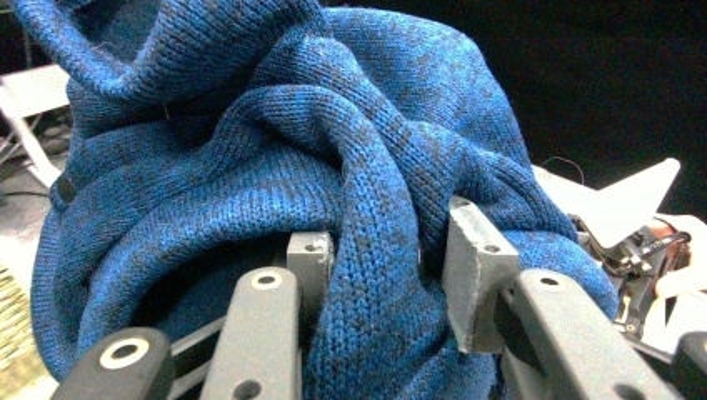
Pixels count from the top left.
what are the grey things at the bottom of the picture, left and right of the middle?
the gripper's fingers
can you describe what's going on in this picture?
a gripper is holding a bunched-up piece of blue knit fabric right in front of the camera. behind it there's a dark backdrop, with some white parts and wiring on the right and a pale surface on the left.
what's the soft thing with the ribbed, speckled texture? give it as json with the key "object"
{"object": "knitted garment or fabric"}
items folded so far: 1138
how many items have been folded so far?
1138 items have been folded so far.
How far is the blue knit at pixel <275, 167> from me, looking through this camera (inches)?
3.4 in
